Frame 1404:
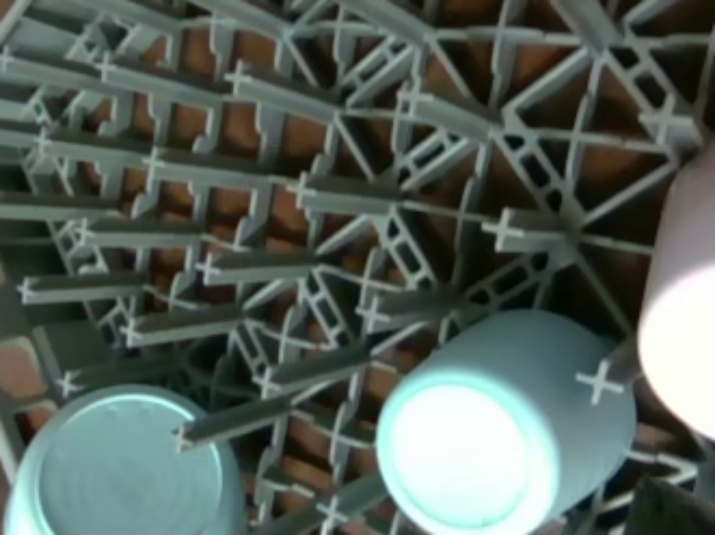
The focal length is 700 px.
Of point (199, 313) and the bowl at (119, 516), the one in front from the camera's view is the bowl at (119, 516).
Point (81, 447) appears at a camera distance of 303 millimeters.
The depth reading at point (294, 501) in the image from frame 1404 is 363 millimeters.
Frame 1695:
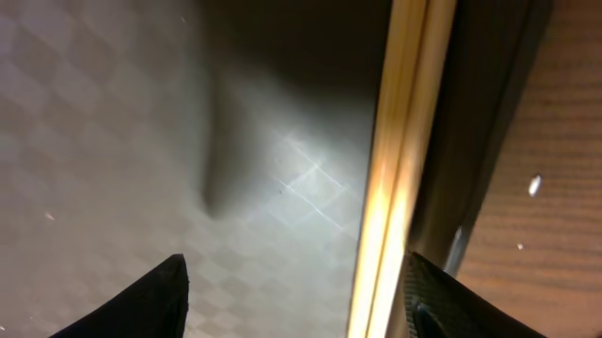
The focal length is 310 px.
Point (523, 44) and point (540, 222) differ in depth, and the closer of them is point (523, 44).
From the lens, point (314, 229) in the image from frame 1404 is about 345 millimeters away.
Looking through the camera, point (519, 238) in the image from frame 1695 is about 106 millimeters away.
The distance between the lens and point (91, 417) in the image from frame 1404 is 313 millimeters.
